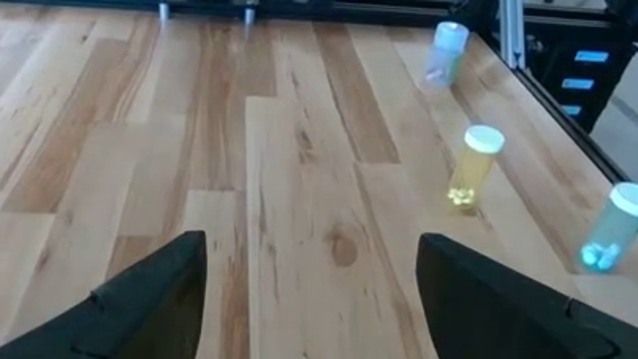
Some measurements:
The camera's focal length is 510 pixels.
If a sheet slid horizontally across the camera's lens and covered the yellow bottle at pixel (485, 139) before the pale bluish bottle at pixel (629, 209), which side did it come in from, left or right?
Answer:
left
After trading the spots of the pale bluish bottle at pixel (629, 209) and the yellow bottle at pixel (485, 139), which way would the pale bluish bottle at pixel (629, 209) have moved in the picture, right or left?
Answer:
left
